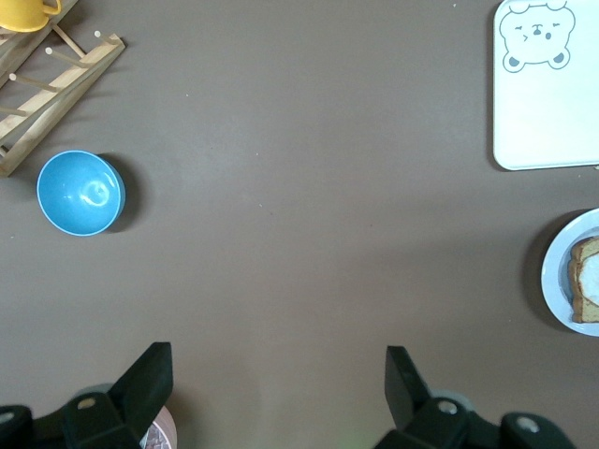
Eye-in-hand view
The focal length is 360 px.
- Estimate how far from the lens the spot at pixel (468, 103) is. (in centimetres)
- 58.2 cm
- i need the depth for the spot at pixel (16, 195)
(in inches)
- 24.3 in
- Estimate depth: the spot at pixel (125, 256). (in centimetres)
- 62.9 cm
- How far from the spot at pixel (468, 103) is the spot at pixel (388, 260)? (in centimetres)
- 28.6 cm
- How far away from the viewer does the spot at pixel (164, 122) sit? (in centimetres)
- 59.6 cm
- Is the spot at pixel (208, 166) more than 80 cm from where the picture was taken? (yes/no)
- no
